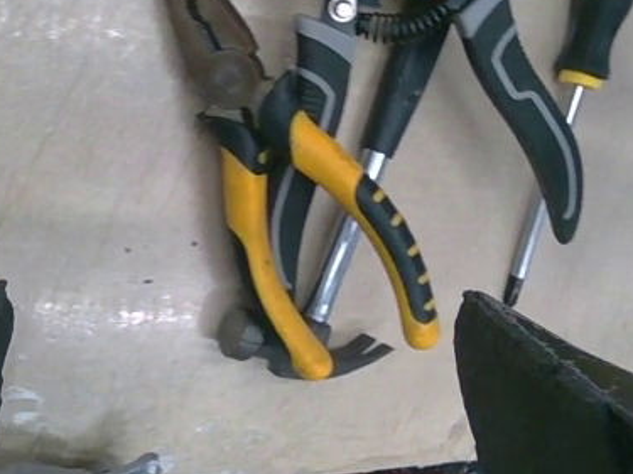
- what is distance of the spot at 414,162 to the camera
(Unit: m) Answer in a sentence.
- The range from the camera to the spot at 414,162 is 0.284 m.
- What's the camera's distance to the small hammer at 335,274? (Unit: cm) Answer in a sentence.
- Seen from the camera, the small hammer at 335,274 lies at a depth of 26.2 cm.
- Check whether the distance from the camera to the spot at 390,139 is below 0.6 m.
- Yes
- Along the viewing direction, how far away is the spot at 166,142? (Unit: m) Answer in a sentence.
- The distance from the camera to the spot at 166,142 is 0.231 m.
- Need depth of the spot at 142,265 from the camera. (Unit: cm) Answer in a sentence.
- From the lens, the spot at 142,265 is about 23.7 cm away.
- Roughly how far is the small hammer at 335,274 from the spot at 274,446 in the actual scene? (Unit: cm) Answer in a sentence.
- The distance of the small hammer at 335,274 from the spot at 274,446 is about 7.2 cm.
